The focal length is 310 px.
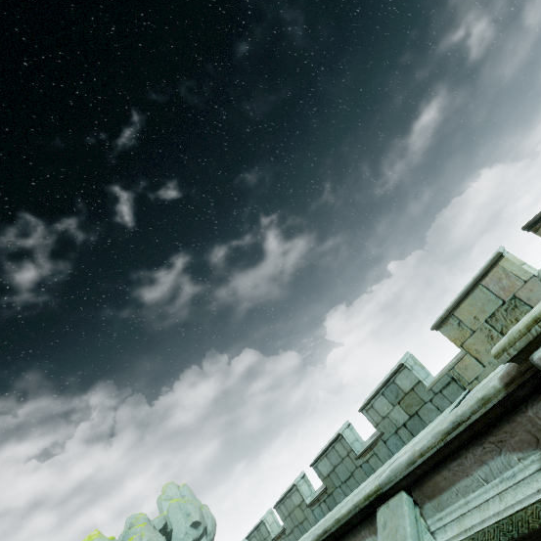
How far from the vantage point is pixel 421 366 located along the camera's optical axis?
8333mm

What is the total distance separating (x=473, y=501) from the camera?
3.81 metres

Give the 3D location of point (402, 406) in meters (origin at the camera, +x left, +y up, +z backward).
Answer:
(-3.53, -3.61, -8.35)

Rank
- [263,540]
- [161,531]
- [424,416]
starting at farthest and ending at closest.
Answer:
[161,531], [263,540], [424,416]

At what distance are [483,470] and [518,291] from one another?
3956 mm

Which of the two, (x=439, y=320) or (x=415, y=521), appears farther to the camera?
(x=439, y=320)

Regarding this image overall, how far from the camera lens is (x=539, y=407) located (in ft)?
10.5

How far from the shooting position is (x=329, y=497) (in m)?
10.8

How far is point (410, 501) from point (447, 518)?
17.8 inches

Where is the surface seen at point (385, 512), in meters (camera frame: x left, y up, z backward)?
(-1.68, -3.49, -4.60)

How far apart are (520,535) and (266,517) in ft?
45.8

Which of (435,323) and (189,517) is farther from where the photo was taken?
(189,517)

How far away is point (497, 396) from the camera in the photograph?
132 inches

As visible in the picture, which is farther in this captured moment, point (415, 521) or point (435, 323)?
point (435, 323)

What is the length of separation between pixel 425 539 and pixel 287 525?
36.5ft

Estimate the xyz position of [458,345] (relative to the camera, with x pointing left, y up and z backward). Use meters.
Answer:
(-4.33, -1.73, -7.12)

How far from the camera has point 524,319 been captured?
303 cm

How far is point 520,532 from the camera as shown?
331cm

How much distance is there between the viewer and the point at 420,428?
8.04 metres

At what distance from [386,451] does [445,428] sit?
19.9 feet

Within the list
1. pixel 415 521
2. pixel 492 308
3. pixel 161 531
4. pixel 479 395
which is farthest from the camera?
pixel 161 531

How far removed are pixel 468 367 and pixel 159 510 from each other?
5294 cm

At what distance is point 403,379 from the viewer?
821 centimetres
